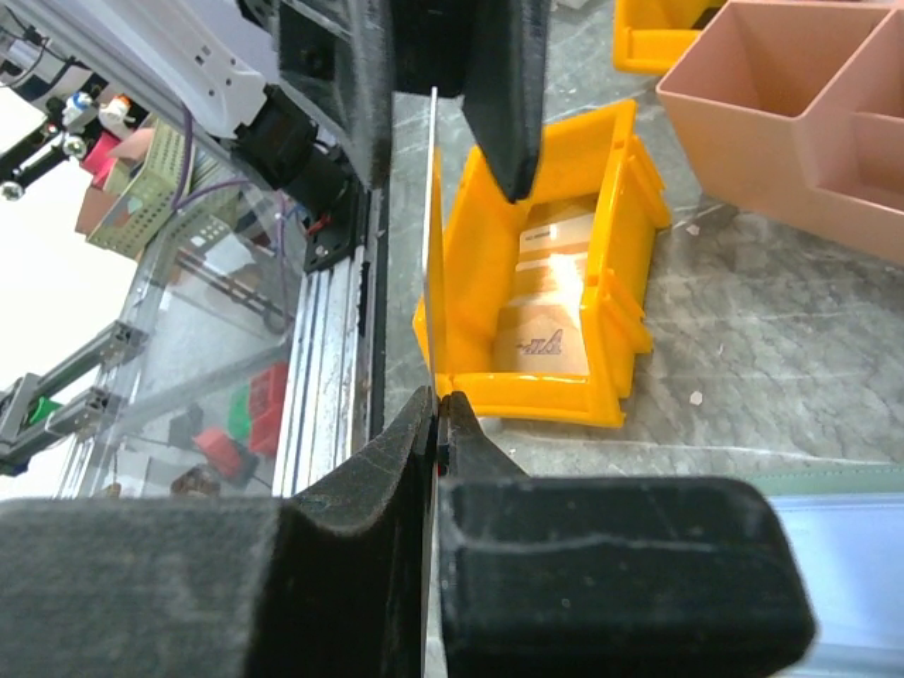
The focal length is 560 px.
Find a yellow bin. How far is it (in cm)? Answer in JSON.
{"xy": [623, 201], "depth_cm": 30.4}
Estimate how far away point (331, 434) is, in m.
0.459
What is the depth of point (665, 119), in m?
0.400
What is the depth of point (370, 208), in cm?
59.4
